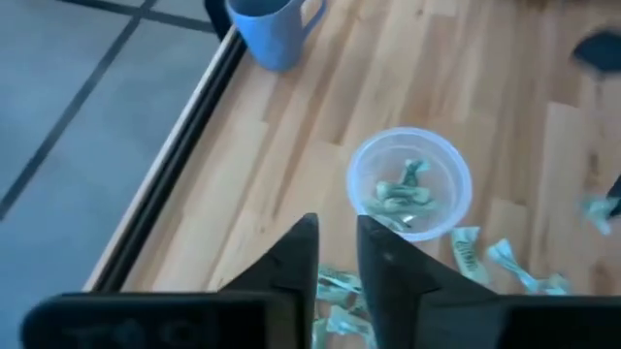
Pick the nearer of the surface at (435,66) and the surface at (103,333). The surface at (103,333).
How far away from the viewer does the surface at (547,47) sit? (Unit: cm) 41.6 centimetres.
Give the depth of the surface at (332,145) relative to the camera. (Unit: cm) 39.2 centimetres.
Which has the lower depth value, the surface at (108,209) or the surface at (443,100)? The surface at (443,100).
